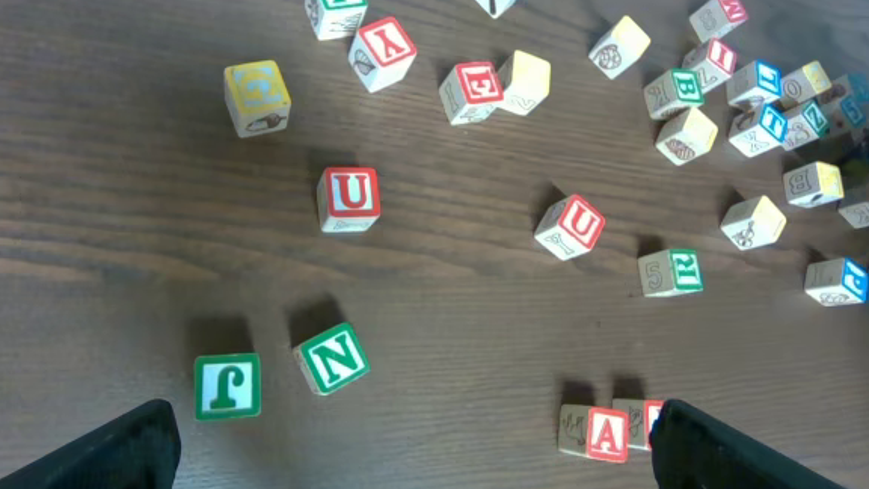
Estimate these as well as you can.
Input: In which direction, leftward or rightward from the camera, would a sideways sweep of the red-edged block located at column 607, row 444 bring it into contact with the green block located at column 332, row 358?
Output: leftward
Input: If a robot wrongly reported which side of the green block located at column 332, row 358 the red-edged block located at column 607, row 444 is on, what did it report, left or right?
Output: left
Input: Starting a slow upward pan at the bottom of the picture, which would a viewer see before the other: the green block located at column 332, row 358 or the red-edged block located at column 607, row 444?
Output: the red-edged block
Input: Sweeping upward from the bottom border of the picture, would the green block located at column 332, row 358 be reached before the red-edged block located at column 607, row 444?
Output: no
